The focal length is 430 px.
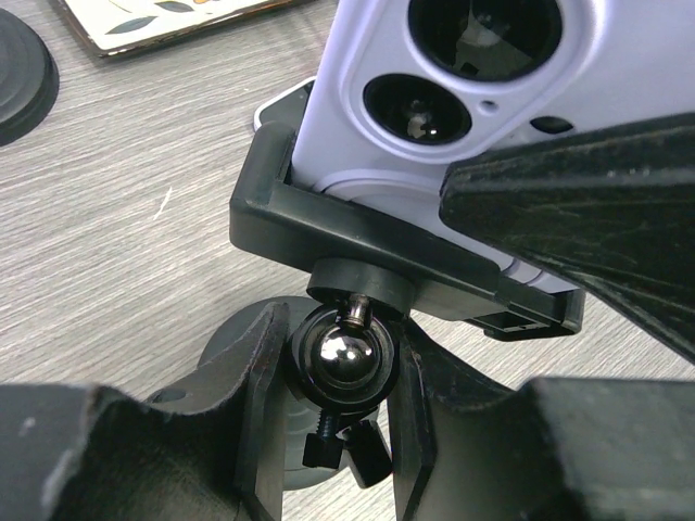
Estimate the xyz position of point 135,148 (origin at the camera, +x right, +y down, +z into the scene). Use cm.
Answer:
(-14.5, -7.8, 28.8)

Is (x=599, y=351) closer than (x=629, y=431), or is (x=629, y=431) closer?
(x=629, y=431)

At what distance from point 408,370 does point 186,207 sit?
23.6 centimetres

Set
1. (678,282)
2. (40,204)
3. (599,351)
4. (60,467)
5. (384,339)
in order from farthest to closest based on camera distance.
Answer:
1. (599,351)
2. (40,204)
3. (384,339)
4. (678,282)
5. (60,467)

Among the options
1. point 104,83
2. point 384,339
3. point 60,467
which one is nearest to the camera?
point 60,467

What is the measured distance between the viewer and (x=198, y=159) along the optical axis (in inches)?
11.70

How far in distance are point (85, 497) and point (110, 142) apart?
0.304m

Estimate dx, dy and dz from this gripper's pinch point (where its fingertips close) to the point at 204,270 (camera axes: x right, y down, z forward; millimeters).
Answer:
(-89, -13, 124)

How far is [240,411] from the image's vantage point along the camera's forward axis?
7.0 centimetres

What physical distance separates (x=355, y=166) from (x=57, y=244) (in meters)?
0.245

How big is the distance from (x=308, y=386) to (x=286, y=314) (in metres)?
0.034

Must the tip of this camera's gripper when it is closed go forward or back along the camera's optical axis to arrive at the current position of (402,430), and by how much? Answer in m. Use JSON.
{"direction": "back", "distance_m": 0.047}

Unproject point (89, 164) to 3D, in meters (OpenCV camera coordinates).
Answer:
(-0.170, -0.065, 0.277)

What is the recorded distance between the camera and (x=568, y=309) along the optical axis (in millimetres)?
111

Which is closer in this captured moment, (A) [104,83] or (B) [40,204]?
(B) [40,204]

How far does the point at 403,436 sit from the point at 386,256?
43 millimetres

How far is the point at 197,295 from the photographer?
0.267 meters

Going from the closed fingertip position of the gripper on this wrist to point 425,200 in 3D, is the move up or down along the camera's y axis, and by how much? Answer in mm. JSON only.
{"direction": "up", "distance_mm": 31}

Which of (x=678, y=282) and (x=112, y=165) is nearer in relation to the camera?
(x=678, y=282)

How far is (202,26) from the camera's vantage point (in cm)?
31.7

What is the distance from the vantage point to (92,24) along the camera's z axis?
0.292m

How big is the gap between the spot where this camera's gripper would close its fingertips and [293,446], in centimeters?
12.8

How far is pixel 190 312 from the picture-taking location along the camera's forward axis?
0.263 m

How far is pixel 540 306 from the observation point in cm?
11.1

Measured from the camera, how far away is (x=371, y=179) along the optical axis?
0.287 ft

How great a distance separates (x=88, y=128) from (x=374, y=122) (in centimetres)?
28.4

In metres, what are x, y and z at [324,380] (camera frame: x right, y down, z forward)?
(-0.006, 0.028, 0.101)
